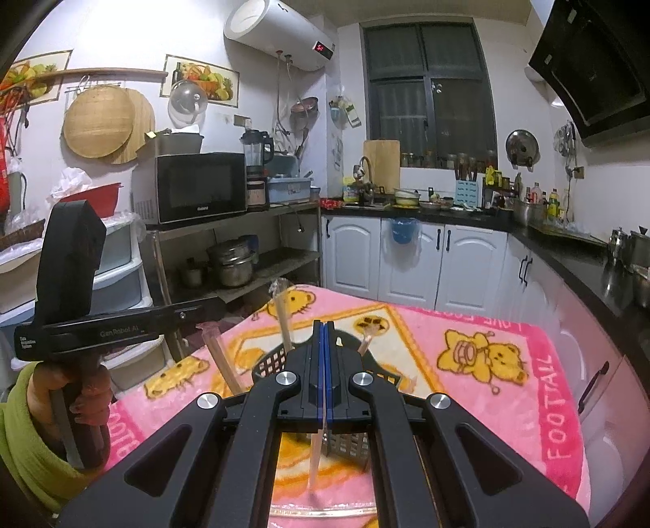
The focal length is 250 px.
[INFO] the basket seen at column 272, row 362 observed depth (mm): 325
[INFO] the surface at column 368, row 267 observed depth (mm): 1696
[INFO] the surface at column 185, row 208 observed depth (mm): 839
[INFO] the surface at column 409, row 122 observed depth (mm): 1873
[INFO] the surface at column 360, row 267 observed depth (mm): 1726
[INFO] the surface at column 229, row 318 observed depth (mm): 1129
